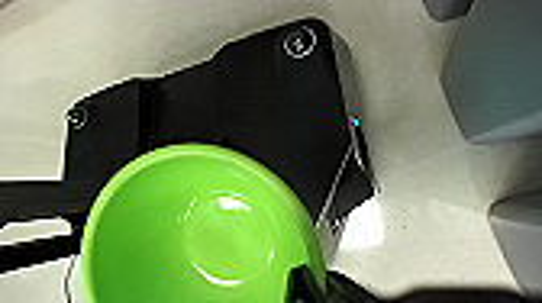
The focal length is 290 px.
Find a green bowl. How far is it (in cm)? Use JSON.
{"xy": [201, 227], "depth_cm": 17.8}
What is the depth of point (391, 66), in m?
0.708
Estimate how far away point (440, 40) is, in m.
0.680
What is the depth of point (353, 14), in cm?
75.8
